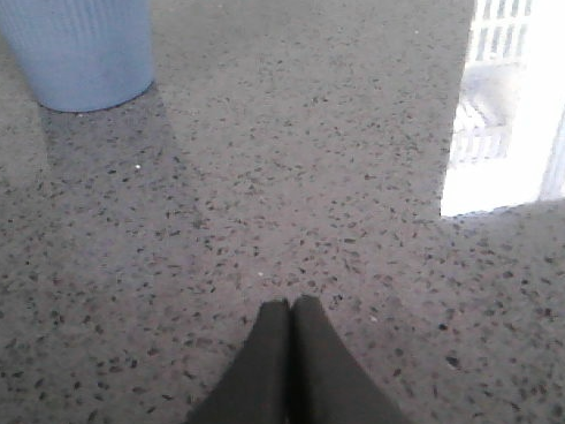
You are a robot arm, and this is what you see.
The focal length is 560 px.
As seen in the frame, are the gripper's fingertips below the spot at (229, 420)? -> no
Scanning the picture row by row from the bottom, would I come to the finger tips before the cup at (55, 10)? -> yes
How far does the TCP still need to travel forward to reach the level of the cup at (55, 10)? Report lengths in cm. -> 13.9cm
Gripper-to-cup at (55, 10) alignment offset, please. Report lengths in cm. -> 9.4cm to the left, then 5.8cm up
